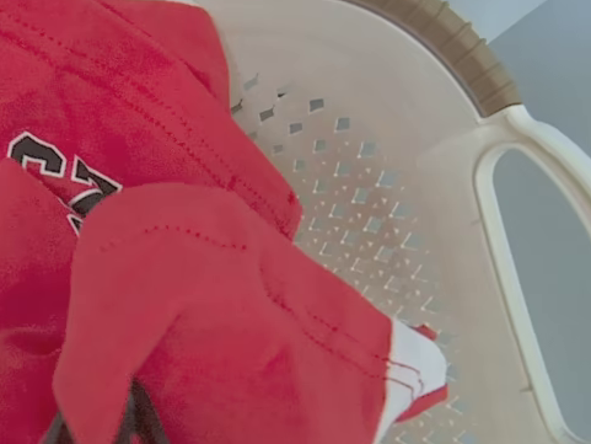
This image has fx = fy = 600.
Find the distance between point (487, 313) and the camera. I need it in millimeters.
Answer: 215 millimeters
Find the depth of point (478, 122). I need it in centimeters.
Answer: 20.7 centimeters
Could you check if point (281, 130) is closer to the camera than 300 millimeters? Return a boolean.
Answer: true
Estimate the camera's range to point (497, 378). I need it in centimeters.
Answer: 21.4 centimeters
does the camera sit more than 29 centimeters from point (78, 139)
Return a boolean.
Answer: false
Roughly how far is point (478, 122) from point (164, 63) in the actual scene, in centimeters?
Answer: 10.1 centimeters
